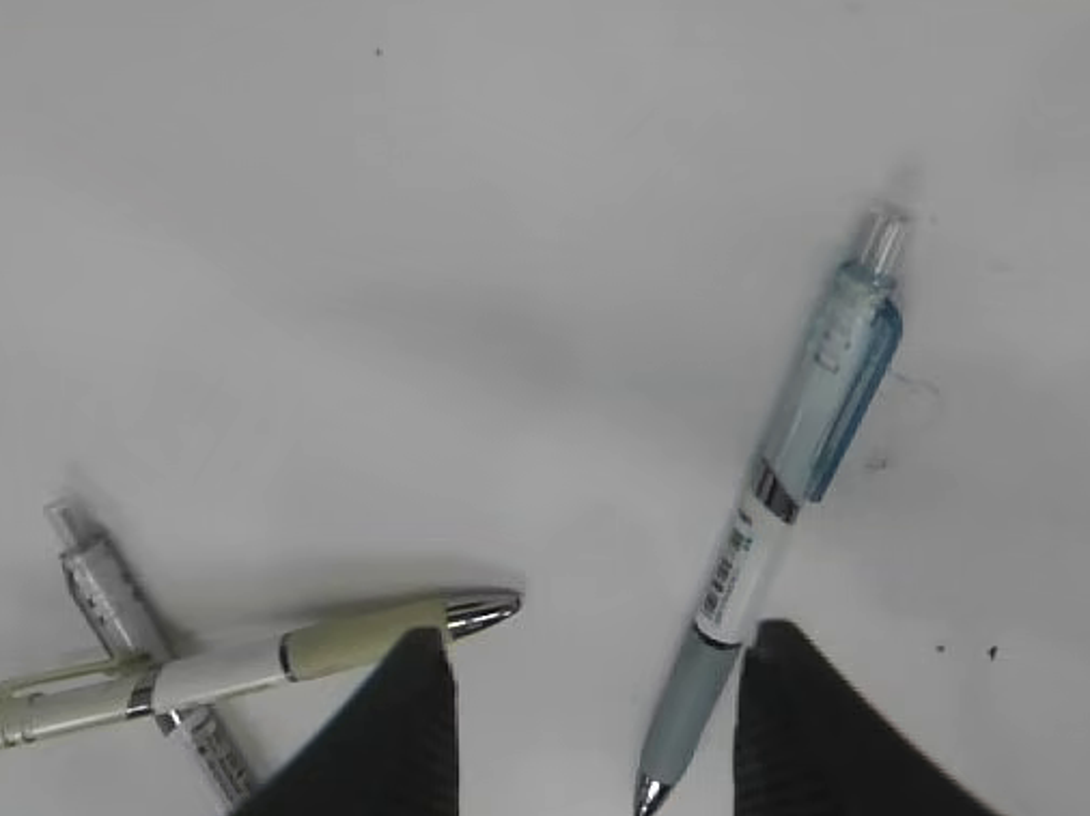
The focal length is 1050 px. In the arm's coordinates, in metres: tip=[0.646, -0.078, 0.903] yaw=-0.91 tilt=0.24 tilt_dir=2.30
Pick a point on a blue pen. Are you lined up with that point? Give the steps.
Blue pen: pixel (856, 324)
Spot straight below the gripper: (705, 339)
Gap right in the image ≈ 0.029 m
Gap up in the image ≈ 0.008 m
Image right, in the arm's axes = (cos(yaw), sin(yaw)) = (cos(-0.91), sin(-0.91)) = (0.614, -0.790)
Image up, in the arm's axes = (-sin(yaw), cos(yaw)) = (0.790, 0.614)
Move = gap right * image right + gap up * image up = 0.029 * (0.614, -0.790) + 0.008 * (0.790, 0.614) = (0.024, -0.018) m
New position = tip + move = (0.646, -0.078) + (0.024, -0.018) = (0.670, -0.096) m
Length of the move = sqrt(0.024^2 + (-0.018)^2) = 0.030 m
Lined up (within 0.02 m)? 0.030 >= 0.02, so no
